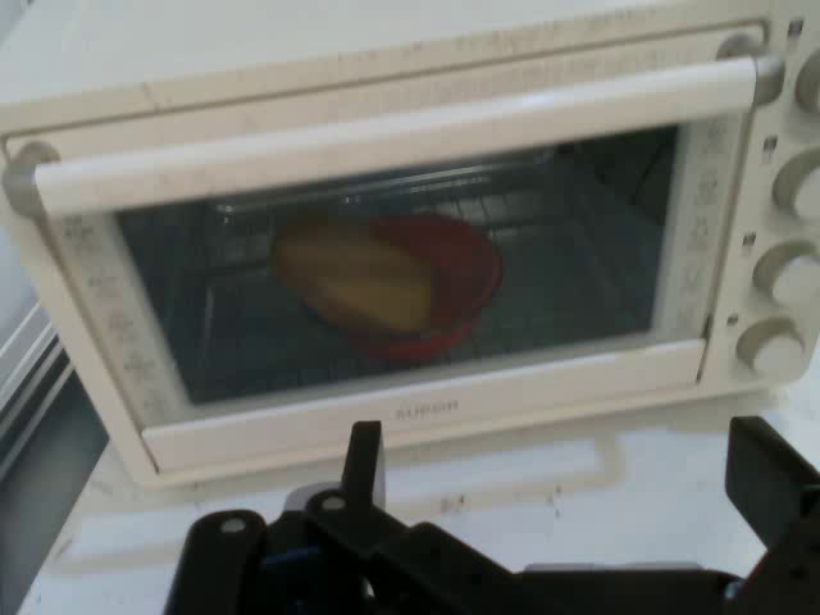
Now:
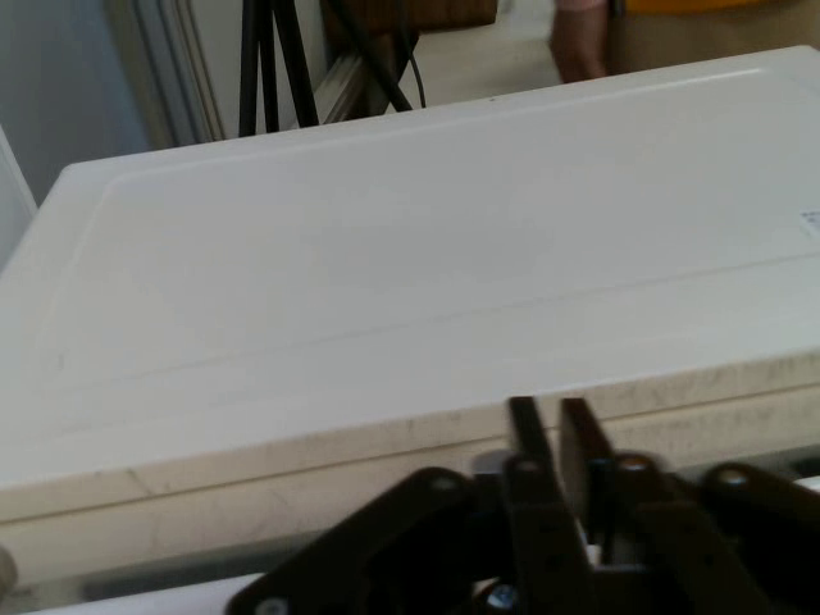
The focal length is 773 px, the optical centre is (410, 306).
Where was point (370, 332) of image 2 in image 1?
[316, 19]
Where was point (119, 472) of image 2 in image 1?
[135, 86]
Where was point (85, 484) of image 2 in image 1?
[111, 96]
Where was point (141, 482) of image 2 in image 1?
[151, 96]
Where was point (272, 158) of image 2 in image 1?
out of view
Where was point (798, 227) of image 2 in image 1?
out of view
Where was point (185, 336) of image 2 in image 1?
[177, 27]
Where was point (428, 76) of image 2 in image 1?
out of view
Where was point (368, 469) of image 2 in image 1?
[311, 98]
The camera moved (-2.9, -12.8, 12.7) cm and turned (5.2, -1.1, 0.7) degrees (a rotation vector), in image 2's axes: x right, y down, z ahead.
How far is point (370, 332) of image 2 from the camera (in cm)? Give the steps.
In image 1: (316, 19)
Lens distortion: small
Without the rotation = (316, 19) rotated by (-5.2, 1.1, -0.7) degrees = (331, 98)
Parallax in y = 98 - 332 = -234 px
Pixels from centre = 98 - 306 = -208 px
Depth = (focal length × move down - pixels from centre × move ahead) / parallax = (773 × (-12.8) - (-208) × 12.7) / (-234) = (-9894.4 - (-2641.6)) / (-234) = -7252.8 / (-234) = 31.0 cm
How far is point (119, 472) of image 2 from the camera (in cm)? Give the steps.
In image 1: (135, 86)
Lens distortion: small
Without the rotation = (135, 86) rotated by (-5.2, 1.1, -0.7) degrees = (155, 164)
Parallax in y = 164 - 472 = -308 px
Pixels from centre = 164 - 306 = -142 px
Depth = (focal length × move down - pixels from centre × move ahead) / parallax = (773 × (-12.8) - (-142) × 12.7) / (-308) = (-9894.4 - (-1803.4)) / (-308) = -8091 / (-308) = 26.3 cm
